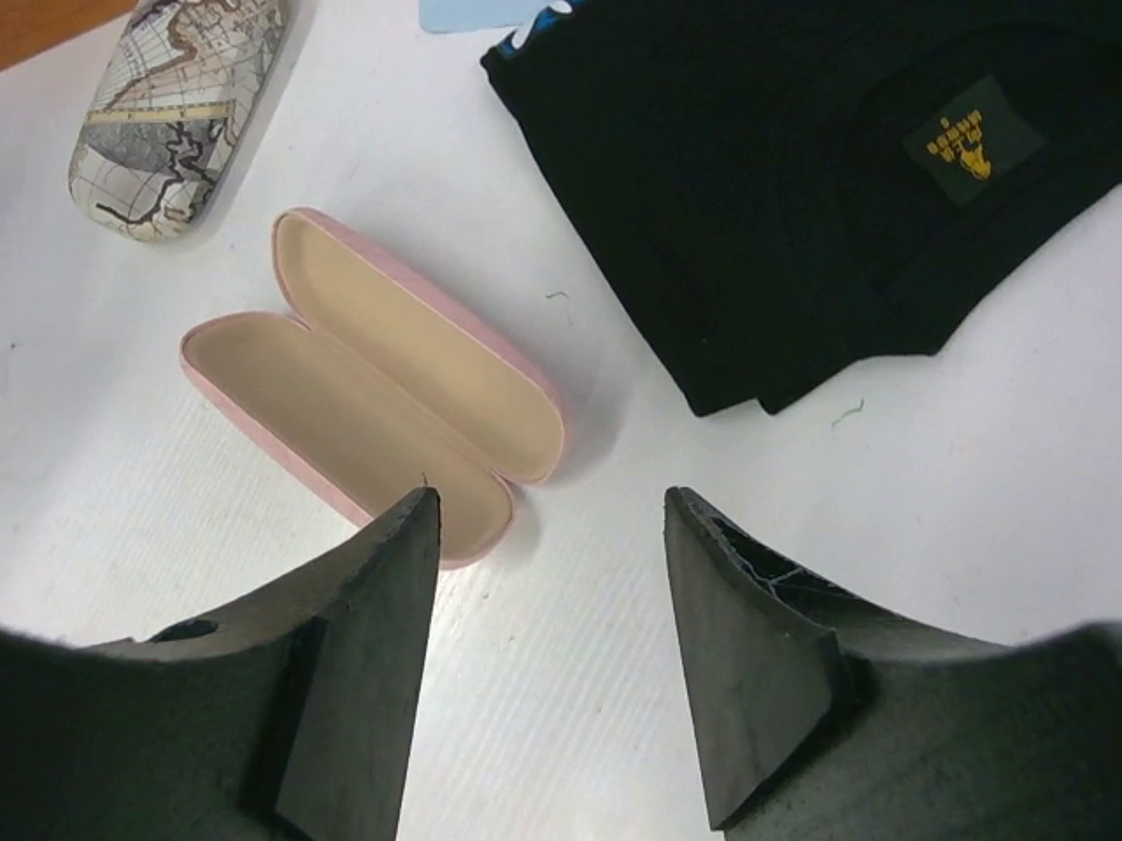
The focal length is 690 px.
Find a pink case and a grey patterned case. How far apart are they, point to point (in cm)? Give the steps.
Pink case: pixel (383, 393), depth ≈ 31.2 cm
Grey patterned case: pixel (193, 60), depth ≈ 31.6 cm
Gap in the image plane ≈ 18.0 cm
Depth gap = 31.6 - 31.2 = 0.4 cm
Total distance = sqrt(gap in the image plane^2 + depth gap^2) = sqrt(18.0^2 + 0.4^2) = 18.0 cm
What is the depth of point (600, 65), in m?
0.297
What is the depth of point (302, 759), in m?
0.068
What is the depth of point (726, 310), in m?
0.279
